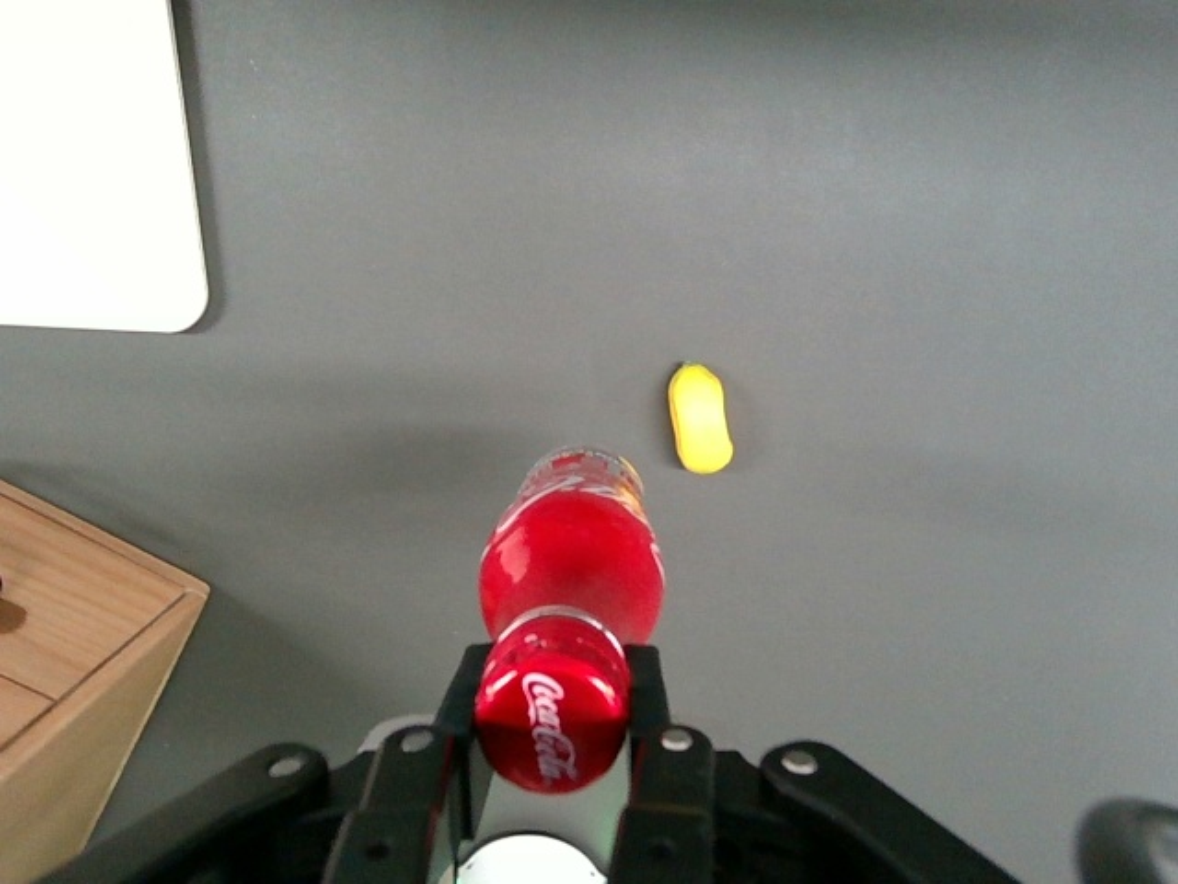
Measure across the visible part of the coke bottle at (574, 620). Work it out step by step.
Real span ≈ 4.2 cm
Edge pixels: (485, 618), (654, 623)
Apparent span = √((654 − 485)² + (623 − 618)²) = 169 px
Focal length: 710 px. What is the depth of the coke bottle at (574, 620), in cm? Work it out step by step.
Depth = focal length × real span / apparent span = 710 × 4.2 / 169 = 17.6 cm
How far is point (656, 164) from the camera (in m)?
0.507
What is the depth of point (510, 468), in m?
0.582
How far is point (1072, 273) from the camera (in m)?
0.527
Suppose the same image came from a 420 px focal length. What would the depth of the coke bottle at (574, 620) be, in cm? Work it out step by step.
Depth = focal length × real span / apparent span = 420 × 4.2 / 169 = 10.4 cm
